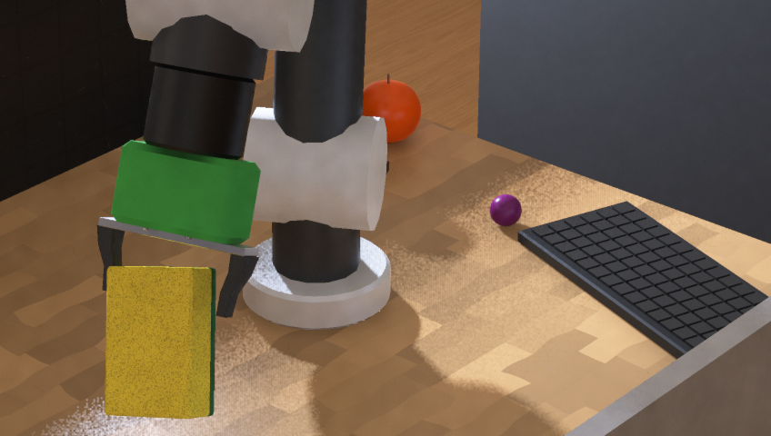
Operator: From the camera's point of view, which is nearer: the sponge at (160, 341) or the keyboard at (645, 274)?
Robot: sponge
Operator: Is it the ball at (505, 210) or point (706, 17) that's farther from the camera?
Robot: point (706, 17)
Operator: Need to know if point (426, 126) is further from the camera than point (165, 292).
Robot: Yes.
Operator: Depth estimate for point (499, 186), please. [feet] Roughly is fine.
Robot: 9
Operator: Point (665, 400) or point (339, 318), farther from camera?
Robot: point (339, 318)
